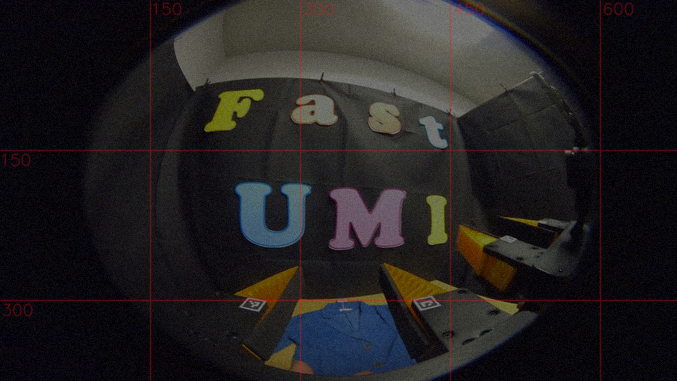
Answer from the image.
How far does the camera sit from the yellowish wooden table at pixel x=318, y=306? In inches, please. 24.6 inches or so.
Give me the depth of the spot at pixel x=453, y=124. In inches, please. Looks like 44.4 inches.
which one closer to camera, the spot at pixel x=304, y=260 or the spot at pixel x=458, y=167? That's the spot at pixel x=304, y=260.
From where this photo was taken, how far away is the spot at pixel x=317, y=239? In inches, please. Close to 28.1 inches.
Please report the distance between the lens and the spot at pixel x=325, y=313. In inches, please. It's 21.1 inches away.
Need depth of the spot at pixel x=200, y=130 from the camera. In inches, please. 24.9 inches.
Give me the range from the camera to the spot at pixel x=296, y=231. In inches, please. 27.0 inches.
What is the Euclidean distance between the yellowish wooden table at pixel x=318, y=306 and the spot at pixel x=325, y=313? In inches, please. Looks like 4.1 inches.
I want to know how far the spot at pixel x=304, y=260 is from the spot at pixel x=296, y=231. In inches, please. It comes to 6.2 inches.
